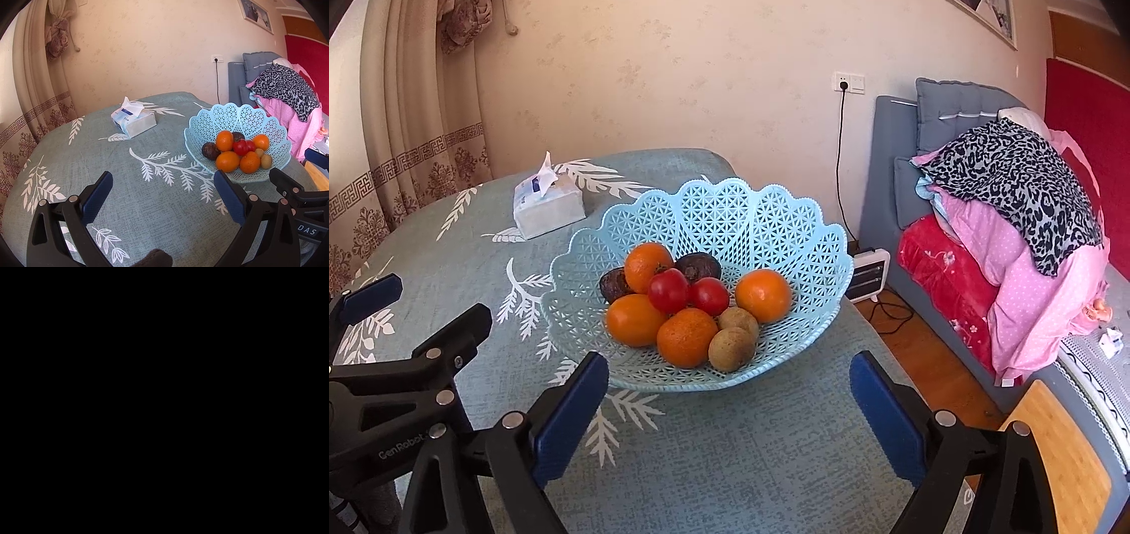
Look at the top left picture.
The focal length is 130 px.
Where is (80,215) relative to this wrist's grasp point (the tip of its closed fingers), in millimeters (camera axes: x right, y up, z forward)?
(-50, -14, -77)

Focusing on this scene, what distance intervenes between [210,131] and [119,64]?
3.301 ft

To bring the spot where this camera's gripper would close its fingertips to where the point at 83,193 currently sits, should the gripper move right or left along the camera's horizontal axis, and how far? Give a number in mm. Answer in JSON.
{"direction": "left", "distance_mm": 55}

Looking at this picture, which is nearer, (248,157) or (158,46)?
(248,157)

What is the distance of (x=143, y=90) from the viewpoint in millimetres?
1095

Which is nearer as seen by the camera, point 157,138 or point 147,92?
point 157,138

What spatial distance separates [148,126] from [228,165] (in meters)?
0.24

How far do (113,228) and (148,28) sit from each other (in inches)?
50.84

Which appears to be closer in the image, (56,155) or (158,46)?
(56,155)

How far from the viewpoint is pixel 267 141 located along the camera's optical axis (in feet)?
0.61

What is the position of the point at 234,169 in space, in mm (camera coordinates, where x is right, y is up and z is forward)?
(122, -58, 185)

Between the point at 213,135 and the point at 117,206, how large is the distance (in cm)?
24.4

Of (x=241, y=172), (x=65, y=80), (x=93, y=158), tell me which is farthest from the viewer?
(x=65, y=80)

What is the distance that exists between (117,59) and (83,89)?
15.78 inches

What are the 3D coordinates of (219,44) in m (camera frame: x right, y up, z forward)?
(0.646, 1.038, 1.057)

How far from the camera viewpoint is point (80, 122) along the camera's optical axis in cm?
43.7

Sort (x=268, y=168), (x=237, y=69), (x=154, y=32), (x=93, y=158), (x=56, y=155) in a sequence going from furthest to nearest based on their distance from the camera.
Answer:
(x=237, y=69)
(x=154, y=32)
(x=56, y=155)
(x=93, y=158)
(x=268, y=168)

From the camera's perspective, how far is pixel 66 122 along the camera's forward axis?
2.864 feet

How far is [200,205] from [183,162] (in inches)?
3.74

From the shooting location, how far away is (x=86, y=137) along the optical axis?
365 millimetres

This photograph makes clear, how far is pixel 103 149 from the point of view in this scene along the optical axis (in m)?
0.30

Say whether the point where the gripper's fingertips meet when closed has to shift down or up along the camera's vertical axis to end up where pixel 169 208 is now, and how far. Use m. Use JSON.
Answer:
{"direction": "down", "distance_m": 0.073}

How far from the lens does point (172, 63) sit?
105.1 cm

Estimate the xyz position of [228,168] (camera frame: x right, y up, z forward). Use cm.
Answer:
(10.7, -5.3, 18.2)

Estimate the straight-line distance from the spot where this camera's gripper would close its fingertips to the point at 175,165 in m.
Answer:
0.11

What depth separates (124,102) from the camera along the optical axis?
1.307ft

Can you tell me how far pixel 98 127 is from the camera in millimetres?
410
